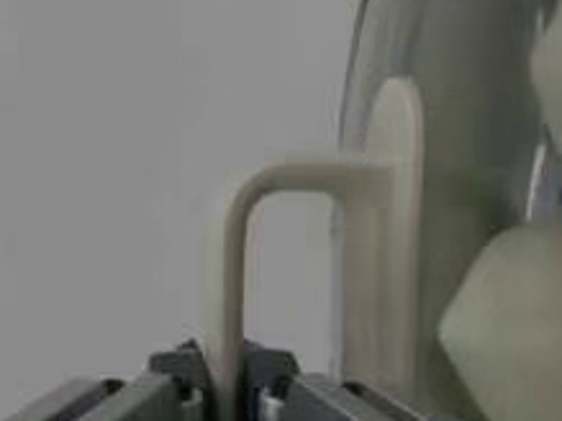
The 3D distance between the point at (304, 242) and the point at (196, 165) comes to 8 centimetres.
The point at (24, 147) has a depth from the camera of 51 centimetres.
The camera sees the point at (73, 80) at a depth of 51 centimetres.
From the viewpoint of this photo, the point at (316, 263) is 55 centimetres away.
